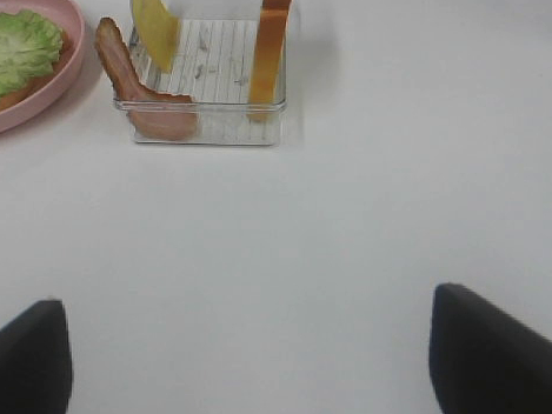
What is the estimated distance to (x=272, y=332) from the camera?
37.8cm

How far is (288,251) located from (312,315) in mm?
51

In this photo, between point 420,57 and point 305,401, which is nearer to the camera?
point 305,401

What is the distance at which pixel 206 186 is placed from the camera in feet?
1.467

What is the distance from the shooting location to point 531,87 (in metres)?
0.523

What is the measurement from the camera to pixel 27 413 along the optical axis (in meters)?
0.096

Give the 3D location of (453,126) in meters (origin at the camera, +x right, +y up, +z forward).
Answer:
(0.145, 0.067, 0.492)

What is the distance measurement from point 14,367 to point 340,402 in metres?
0.288

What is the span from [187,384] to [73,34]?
0.343 metres

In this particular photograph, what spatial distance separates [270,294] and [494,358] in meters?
0.302

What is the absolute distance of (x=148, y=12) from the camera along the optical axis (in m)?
0.511

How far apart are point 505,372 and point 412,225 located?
0.344 meters

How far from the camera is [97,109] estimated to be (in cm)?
49.3

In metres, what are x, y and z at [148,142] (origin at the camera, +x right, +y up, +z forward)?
(-0.103, 0.052, 0.471)

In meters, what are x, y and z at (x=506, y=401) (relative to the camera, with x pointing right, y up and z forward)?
(0.035, -0.030, 0.095)

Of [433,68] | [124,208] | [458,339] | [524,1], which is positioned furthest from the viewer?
[524,1]

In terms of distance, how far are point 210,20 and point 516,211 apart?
0.329 metres

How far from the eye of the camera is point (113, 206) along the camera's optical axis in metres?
0.433

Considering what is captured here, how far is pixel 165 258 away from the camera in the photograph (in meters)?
0.408

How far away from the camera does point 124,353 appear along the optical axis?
366mm

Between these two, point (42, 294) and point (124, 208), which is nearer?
point (42, 294)

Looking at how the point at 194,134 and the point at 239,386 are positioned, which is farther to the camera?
the point at 194,134

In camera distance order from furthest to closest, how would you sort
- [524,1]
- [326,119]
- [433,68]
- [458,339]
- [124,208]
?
[524,1]
[433,68]
[326,119]
[124,208]
[458,339]
